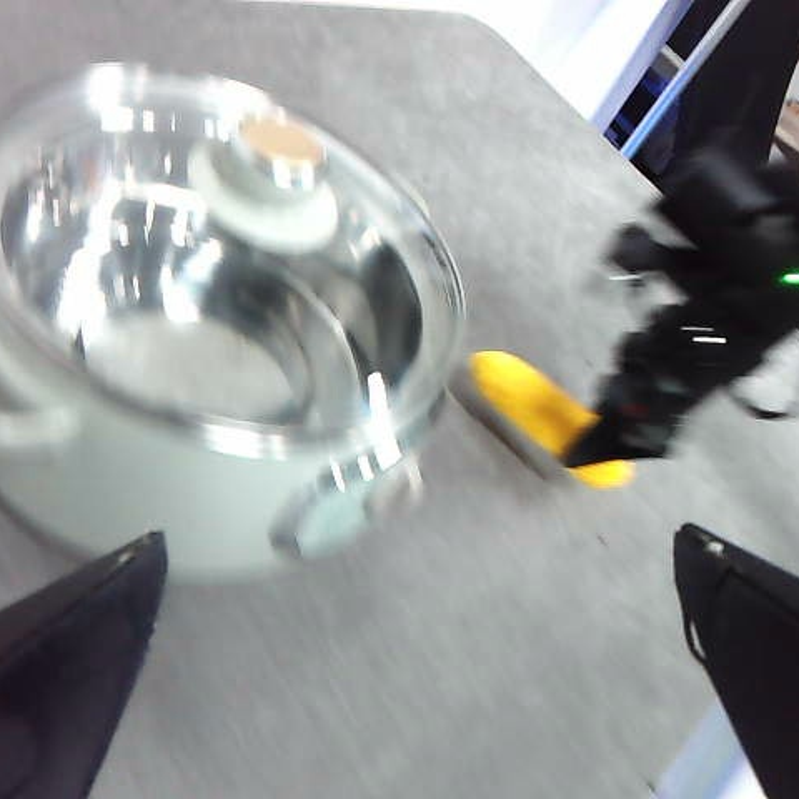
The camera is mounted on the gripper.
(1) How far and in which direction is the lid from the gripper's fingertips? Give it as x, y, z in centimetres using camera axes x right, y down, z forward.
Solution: -14.1, -12.1, 32.6
